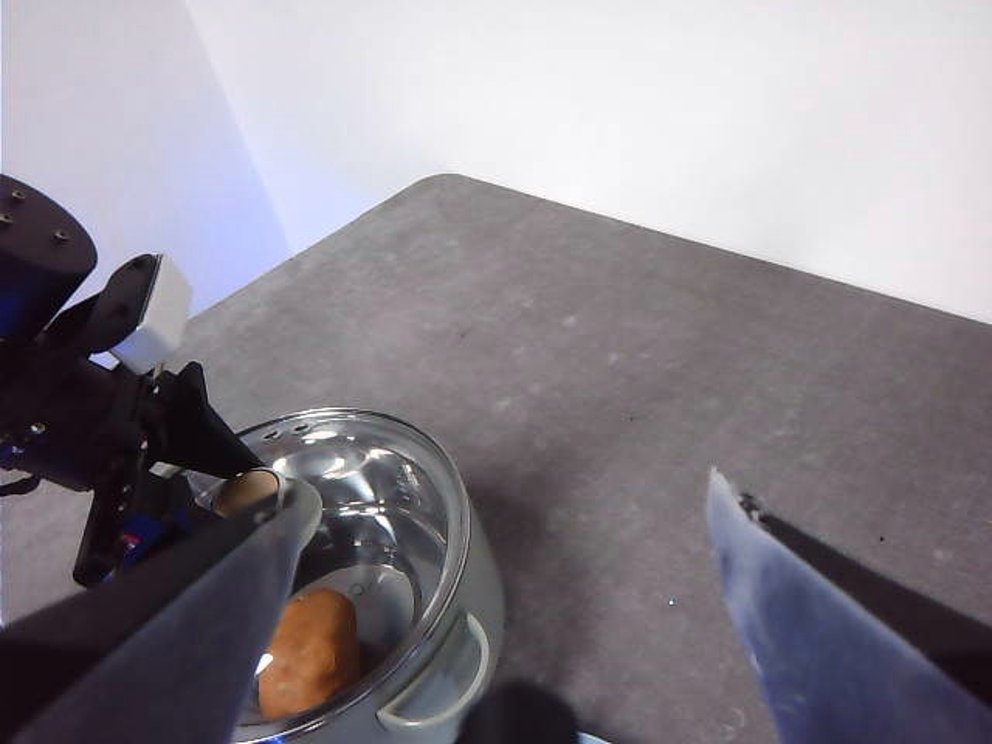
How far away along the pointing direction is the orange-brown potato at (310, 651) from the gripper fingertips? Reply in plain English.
Only counting the approach direction, the orange-brown potato at (310, 651) is forward of the fingertip plane by 8 inches.

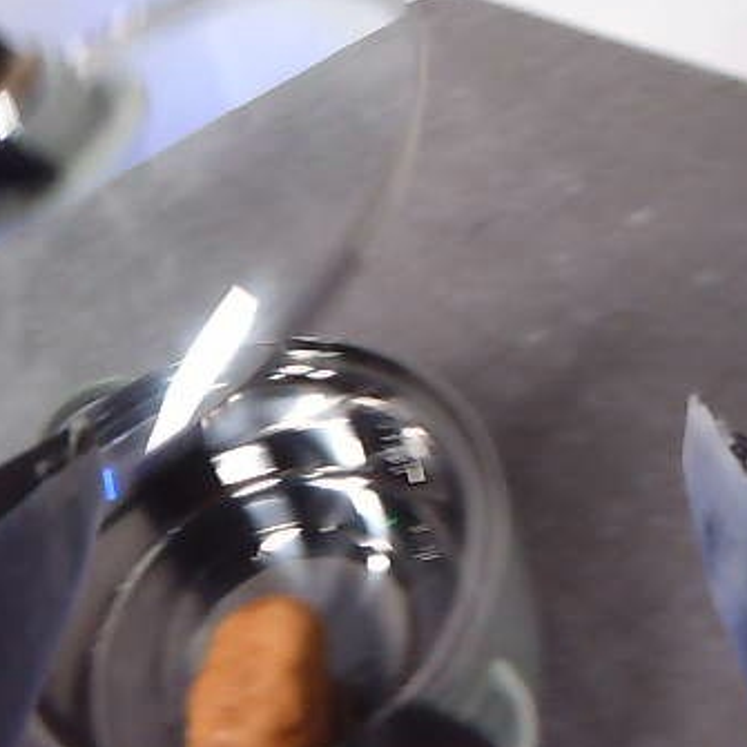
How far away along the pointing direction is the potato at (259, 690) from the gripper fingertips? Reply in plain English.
Only counting the approach direction, the potato at (259, 690) is forward of the fingertip plane by 8 inches.

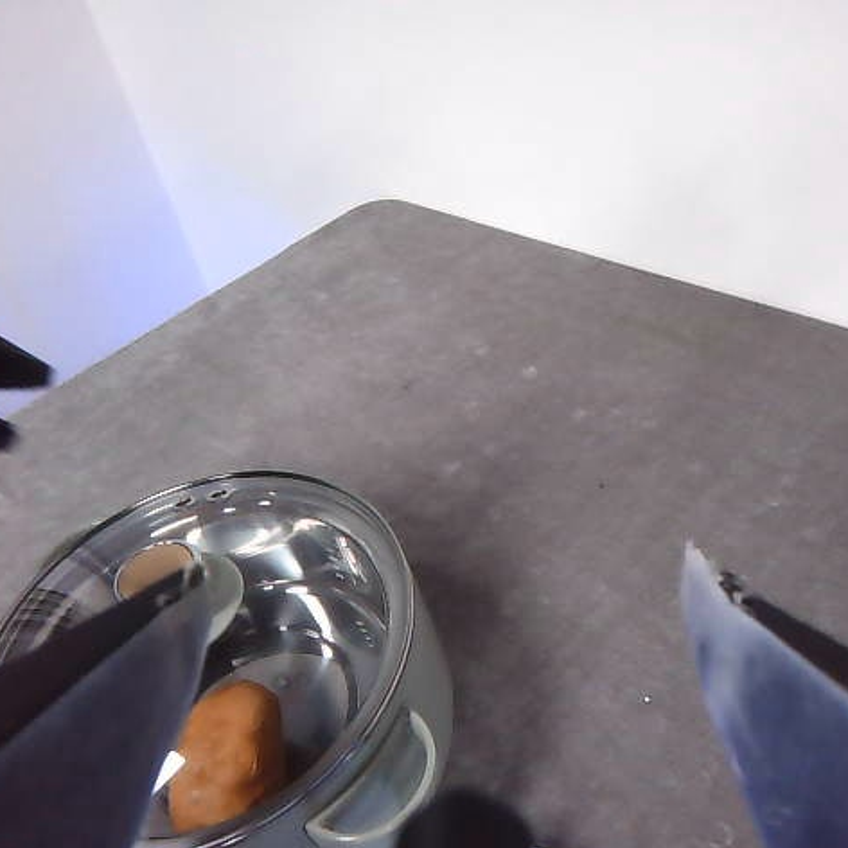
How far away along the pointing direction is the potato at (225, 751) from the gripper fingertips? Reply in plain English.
Only counting the approach direction, the potato at (225, 751) is forward of the fingertip plane by 9 inches.

